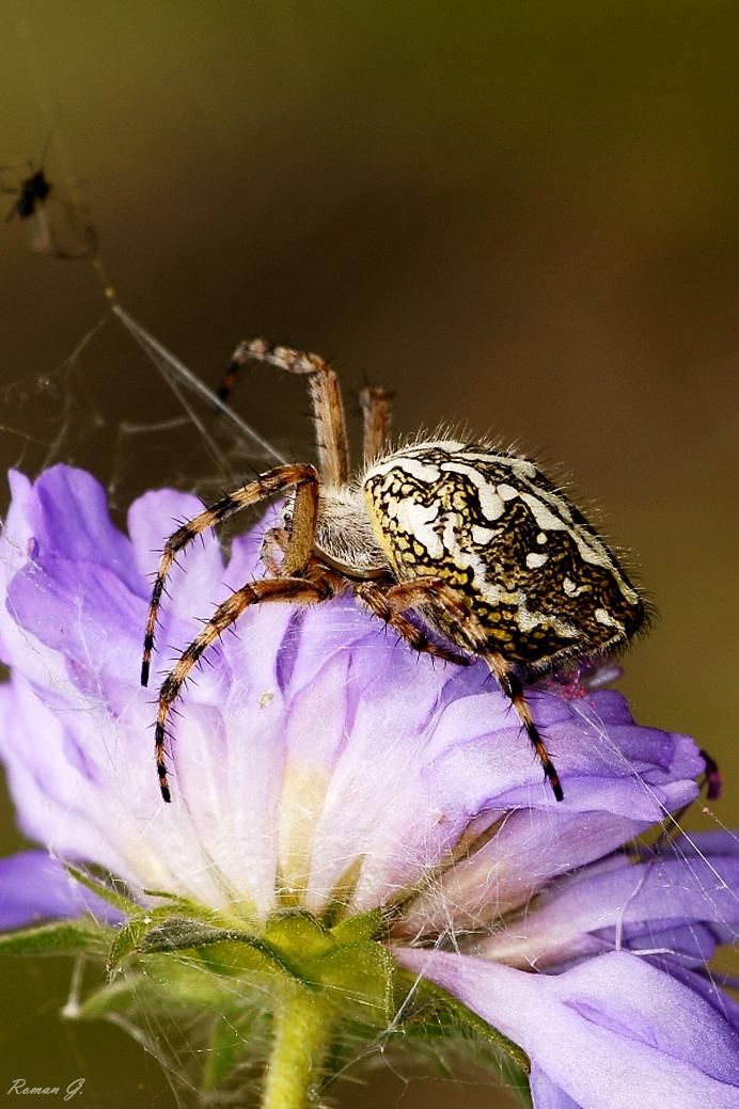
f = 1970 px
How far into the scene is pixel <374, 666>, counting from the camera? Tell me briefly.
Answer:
Roughly 6.1 centimetres.
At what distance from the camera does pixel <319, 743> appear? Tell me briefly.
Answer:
About 6.1 centimetres from the camera.
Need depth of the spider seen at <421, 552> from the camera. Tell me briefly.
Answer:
I'd say 6.5 centimetres.
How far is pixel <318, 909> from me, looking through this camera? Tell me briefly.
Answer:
6.1 centimetres from the camera.
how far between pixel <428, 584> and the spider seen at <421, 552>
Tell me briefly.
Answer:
approx 0.1 centimetres
